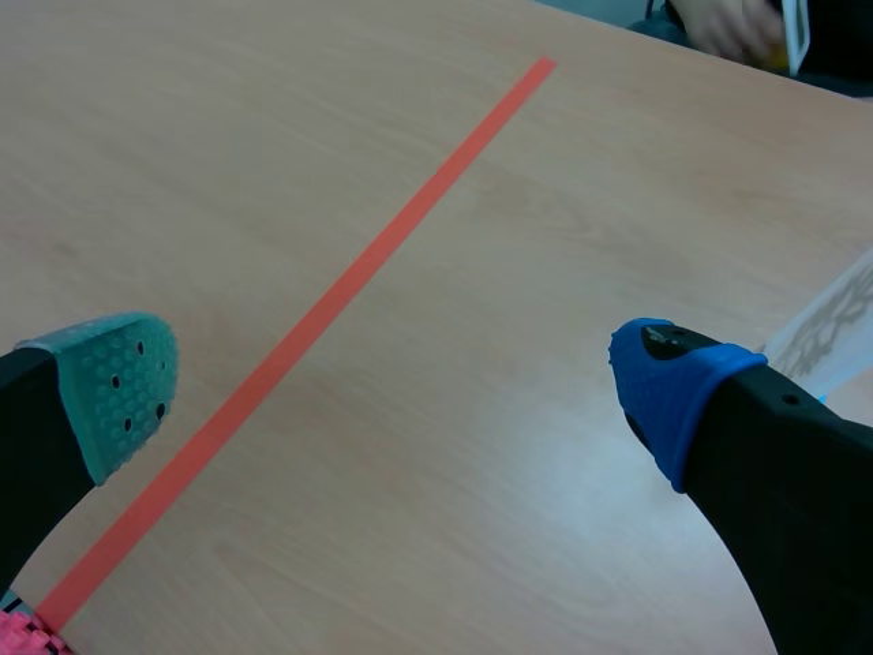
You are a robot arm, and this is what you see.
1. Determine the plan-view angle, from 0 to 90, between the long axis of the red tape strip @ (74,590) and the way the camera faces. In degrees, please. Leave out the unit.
35
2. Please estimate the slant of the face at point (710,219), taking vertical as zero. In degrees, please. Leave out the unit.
90
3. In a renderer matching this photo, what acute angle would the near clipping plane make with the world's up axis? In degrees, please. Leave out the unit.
59
